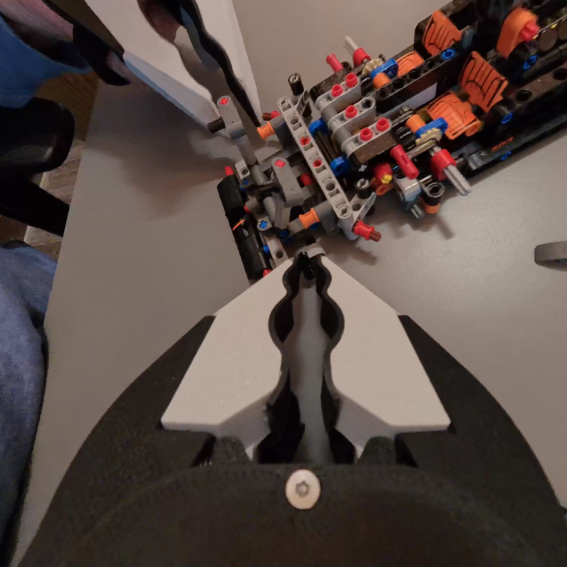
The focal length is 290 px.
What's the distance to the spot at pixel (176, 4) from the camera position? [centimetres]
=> 17.7
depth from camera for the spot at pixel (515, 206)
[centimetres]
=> 13.0
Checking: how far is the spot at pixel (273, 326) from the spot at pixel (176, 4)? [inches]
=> 8.0
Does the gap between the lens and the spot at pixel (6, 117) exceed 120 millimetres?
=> yes
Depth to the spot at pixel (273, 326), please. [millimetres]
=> 91
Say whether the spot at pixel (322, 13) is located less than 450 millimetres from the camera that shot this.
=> yes
